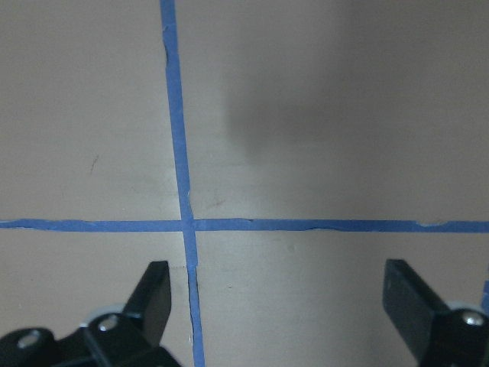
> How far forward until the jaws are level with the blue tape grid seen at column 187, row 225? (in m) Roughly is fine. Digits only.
0.12
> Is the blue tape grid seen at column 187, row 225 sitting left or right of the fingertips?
left
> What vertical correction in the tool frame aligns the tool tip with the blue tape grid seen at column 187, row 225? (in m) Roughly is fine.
0.02 down
